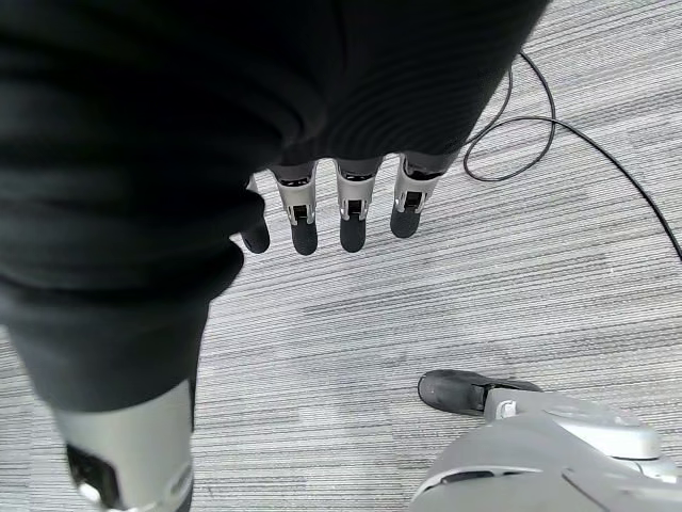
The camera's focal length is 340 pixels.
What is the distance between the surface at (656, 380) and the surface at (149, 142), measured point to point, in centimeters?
about 69.1 cm
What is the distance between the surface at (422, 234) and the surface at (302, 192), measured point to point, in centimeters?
about 47.7 cm
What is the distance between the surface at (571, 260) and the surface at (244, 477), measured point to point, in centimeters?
about 73.0 cm
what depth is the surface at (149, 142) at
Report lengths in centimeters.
about 4.1 cm
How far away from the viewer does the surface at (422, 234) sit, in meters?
about 0.613 m
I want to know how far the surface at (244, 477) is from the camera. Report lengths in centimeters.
about 70.1 cm
